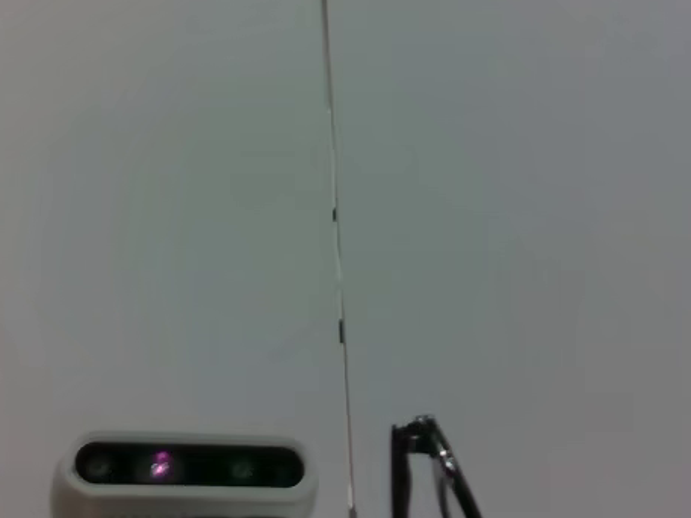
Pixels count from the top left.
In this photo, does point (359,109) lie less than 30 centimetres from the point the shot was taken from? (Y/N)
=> N.
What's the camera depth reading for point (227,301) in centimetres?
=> Looks like 73.5 centimetres.
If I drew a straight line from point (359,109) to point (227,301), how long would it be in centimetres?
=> Around 19.2 centimetres, point to point.
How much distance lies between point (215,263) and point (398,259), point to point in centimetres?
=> 15.0 centimetres or so.
